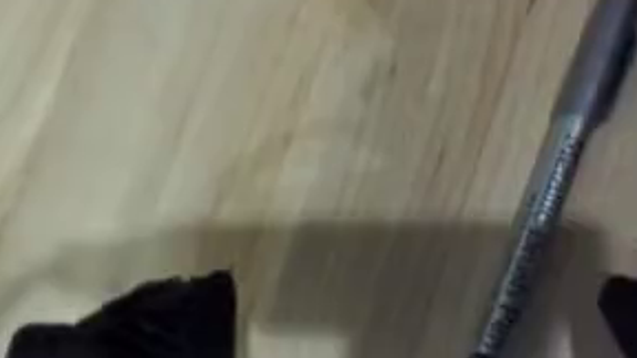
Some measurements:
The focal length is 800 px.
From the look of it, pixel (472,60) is 25.9 centimeters from the camera.
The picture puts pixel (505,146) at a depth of 25.3 centimeters.
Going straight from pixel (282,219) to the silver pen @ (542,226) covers 7.7 centimeters.
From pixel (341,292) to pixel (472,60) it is 8.3 centimeters.
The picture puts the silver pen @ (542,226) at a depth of 24.4 centimeters.
